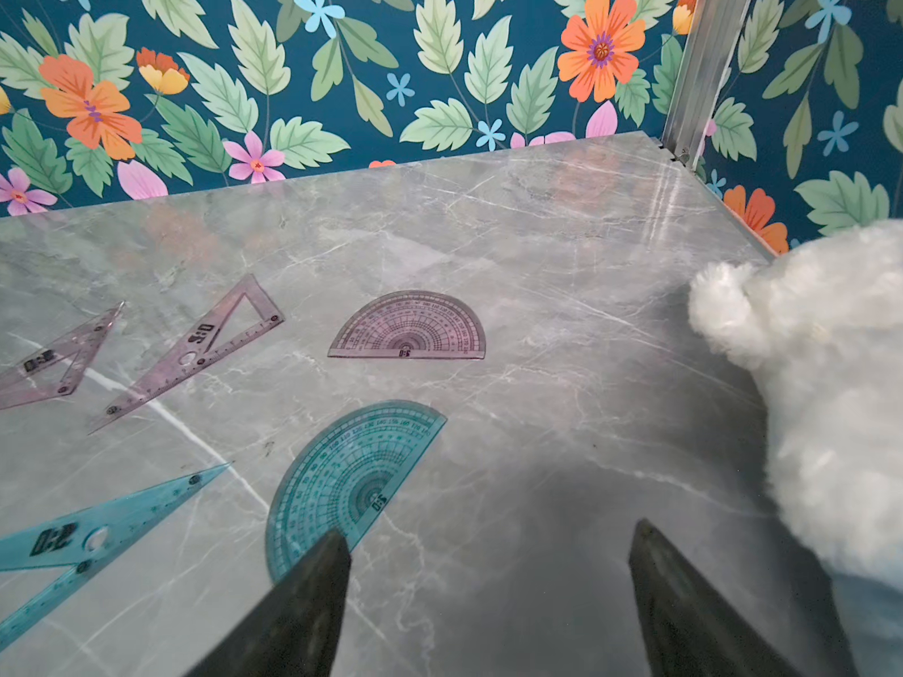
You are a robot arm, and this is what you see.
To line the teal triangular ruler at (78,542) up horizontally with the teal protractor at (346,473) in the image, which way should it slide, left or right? Right
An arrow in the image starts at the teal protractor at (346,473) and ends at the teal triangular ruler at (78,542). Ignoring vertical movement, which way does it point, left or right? Left
